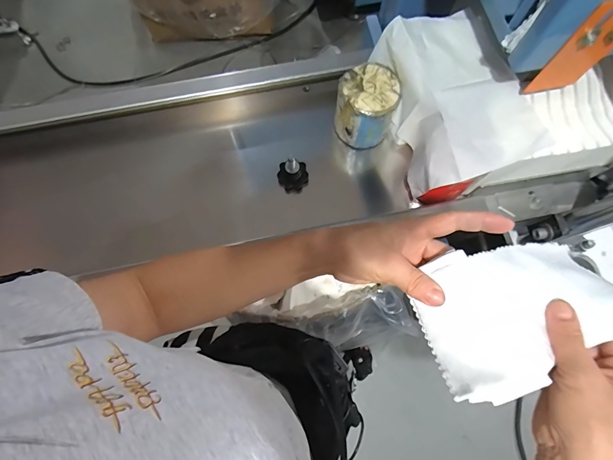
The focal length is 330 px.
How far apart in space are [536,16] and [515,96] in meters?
0.105

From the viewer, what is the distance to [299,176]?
51.2 cm

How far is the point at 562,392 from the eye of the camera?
247 millimetres

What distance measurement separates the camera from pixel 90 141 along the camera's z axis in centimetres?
55.1

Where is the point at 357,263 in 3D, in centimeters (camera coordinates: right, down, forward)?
(4.3, 2.9, 28.4)

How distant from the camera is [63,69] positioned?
181.8 centimetres

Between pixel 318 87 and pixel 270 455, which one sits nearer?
pixel 270 455

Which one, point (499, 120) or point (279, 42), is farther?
point (279, 42)

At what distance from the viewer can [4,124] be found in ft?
1.645

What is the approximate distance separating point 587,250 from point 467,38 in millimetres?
470

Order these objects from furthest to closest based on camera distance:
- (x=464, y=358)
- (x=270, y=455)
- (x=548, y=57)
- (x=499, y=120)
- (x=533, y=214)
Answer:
(x=533, y=214)
(x=499, y=120)
(x=548, y=57)
(x=464, y=358)
(x=270, y=455)

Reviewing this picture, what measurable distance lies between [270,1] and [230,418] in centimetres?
171.2

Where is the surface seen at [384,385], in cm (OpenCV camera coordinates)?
(28.7, 57.4, 123.3)

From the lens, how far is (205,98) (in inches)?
21.93

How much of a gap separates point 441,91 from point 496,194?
0.206 metres

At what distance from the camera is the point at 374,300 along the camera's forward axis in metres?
0.671

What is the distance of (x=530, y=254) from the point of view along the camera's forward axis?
0.299 m

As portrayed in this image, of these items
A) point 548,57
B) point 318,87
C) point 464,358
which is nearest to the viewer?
point 464,358

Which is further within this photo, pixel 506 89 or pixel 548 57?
pixel 506 89

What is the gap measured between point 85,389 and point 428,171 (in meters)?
0.414

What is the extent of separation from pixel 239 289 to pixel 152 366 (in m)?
0.123

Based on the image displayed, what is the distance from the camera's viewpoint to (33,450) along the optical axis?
156 mm

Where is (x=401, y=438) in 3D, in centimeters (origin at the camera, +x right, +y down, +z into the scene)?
(33.3, 73.5, 117.3)
